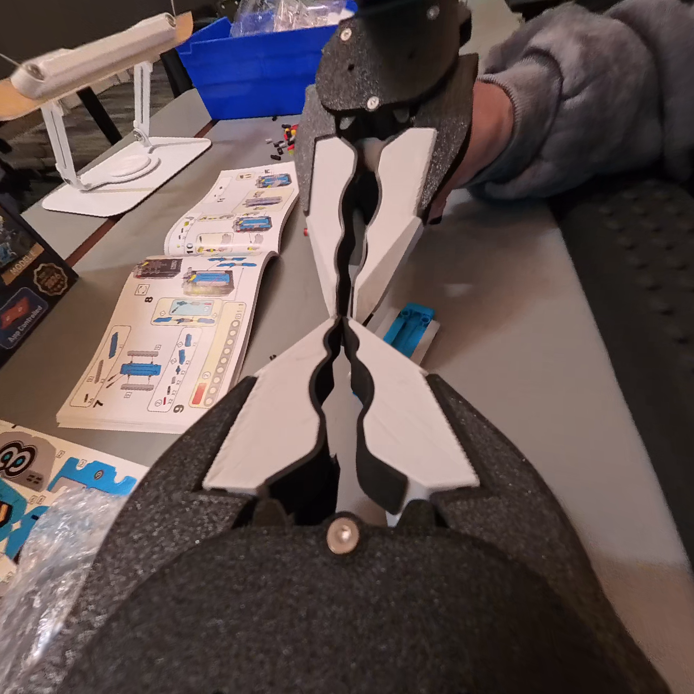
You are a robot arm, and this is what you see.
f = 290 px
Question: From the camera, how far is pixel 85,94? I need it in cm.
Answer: 172.0 centimeters

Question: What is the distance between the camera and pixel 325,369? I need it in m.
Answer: 0.100 meters

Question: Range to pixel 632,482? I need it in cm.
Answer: 15.1 centimeters

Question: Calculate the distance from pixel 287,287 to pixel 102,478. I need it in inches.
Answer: 7.4 inches

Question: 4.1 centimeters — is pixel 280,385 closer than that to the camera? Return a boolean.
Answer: false

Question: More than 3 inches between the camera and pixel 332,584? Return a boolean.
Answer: false

